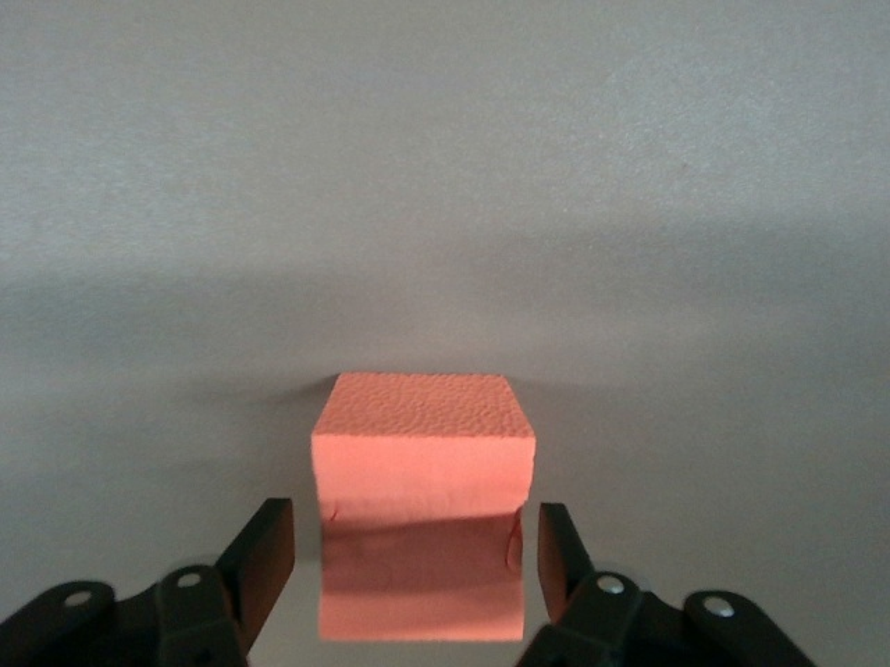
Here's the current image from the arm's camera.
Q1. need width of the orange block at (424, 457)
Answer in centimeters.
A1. roughly 5.2 centimeters

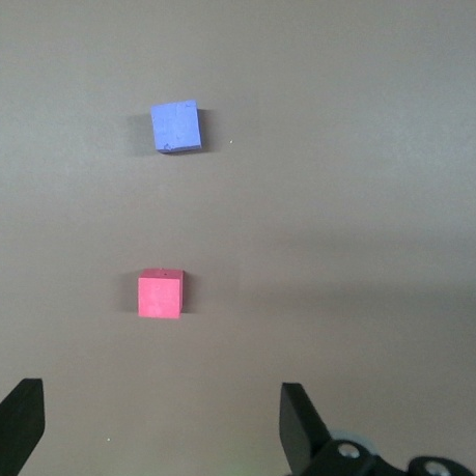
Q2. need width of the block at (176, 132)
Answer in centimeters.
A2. roughly 5.9 centimeters

